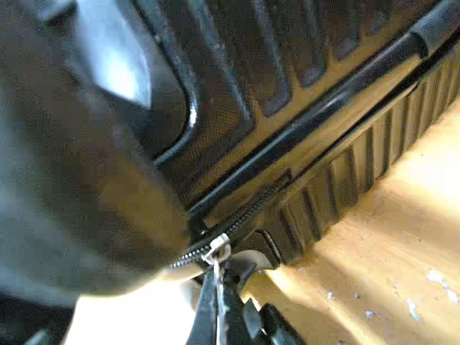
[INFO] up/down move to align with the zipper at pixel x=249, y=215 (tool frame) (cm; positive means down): -2.9
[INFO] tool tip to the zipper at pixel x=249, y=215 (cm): 3.6
